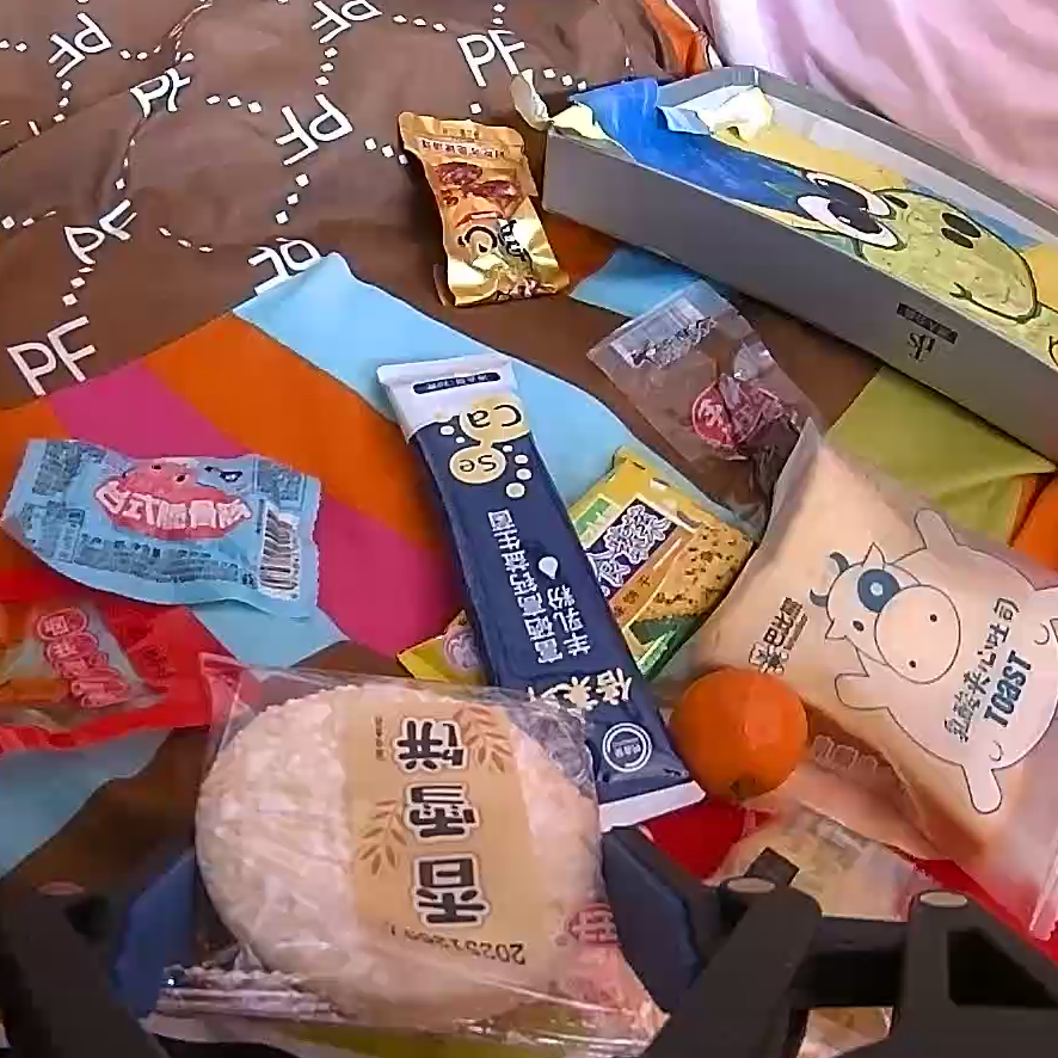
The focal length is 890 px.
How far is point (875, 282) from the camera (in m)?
0.257
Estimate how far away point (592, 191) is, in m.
0.313
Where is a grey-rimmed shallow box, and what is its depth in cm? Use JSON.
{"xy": [637, 174], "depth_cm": 29.4}
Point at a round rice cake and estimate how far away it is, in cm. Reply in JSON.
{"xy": [395, 832], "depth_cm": 13.3}
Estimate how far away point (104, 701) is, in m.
0.190
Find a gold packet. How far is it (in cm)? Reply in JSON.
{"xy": [490, 210], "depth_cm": 33.3}
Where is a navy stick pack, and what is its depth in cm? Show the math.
Pixel: (514, 583)
Endpoints: (469, 613), (589, 560)
Span in the image = √((589 − 469)² + (613 − 560)²) = 131 px
Real span ≈ 3.6 cm
Distance from the camera = focal length × real span ÷ span in the image = 890 × 3.6 ÷ 131 = 24.5 cm
